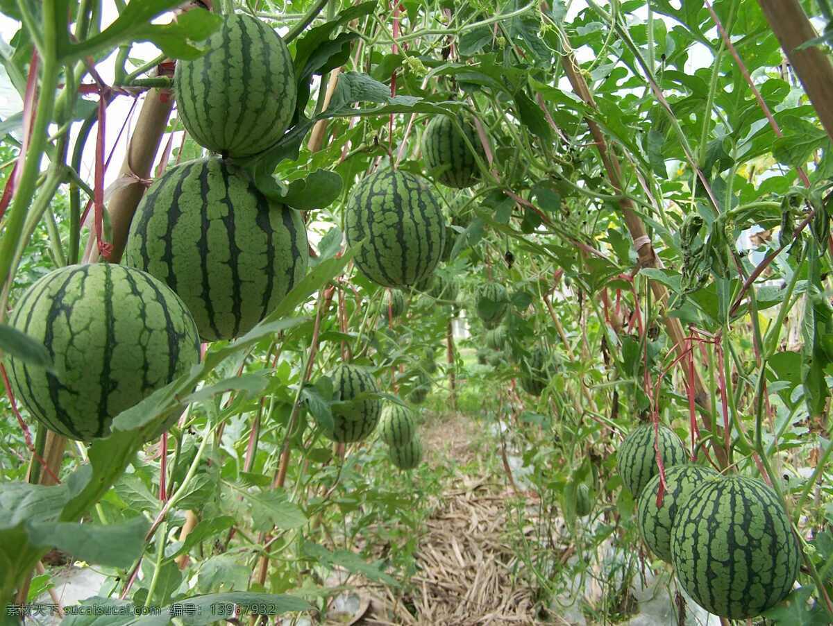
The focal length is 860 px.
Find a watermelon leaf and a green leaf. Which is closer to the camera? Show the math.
Watermelon leaf: pixel (312, 191), depth ≈ 101.2 cm
Green leaf: pixel (95, 540), depth ≈ 59.4 cm
Depths: 59.4 < 101.2
Closer: green leaf
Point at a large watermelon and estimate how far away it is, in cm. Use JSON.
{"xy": [99, 345], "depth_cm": 79.8}
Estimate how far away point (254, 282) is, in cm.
98.4
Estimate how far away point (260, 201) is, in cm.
101.8
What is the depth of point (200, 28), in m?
0.720
